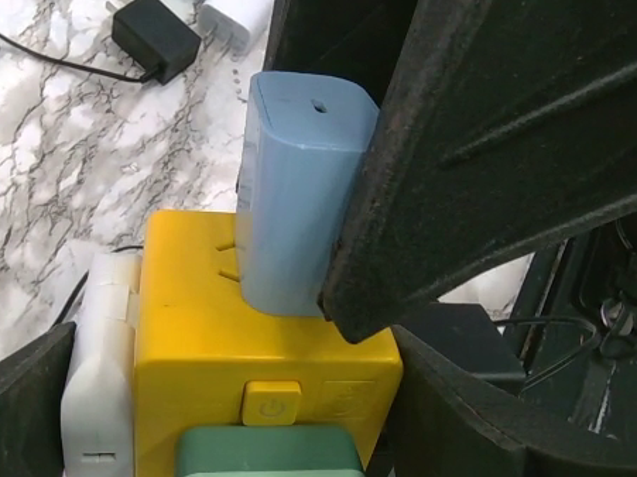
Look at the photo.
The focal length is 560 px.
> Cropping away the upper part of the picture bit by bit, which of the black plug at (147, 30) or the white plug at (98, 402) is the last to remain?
The white plug.
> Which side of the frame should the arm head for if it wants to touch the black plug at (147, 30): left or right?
Left.
